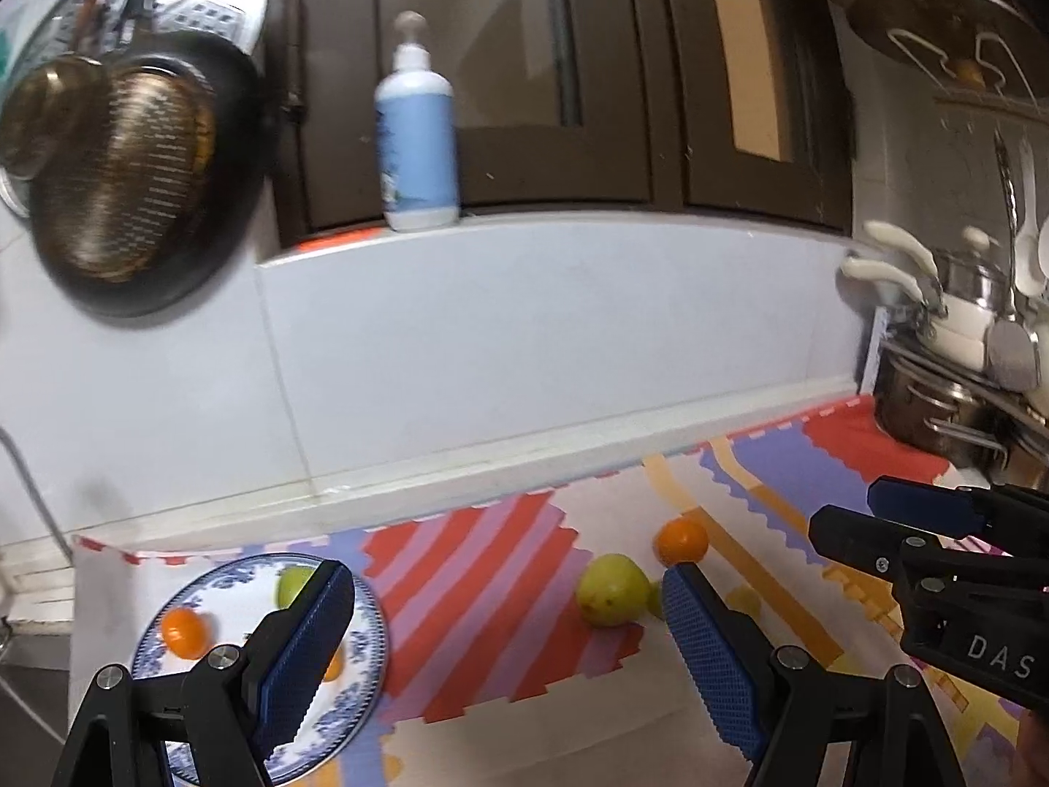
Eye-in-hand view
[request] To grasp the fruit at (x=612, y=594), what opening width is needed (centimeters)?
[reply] 4.8
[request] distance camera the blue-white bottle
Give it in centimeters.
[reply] 25.0
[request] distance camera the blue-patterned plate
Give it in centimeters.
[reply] 31.4
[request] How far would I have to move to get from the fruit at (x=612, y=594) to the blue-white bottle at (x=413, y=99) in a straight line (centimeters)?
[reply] 37.1
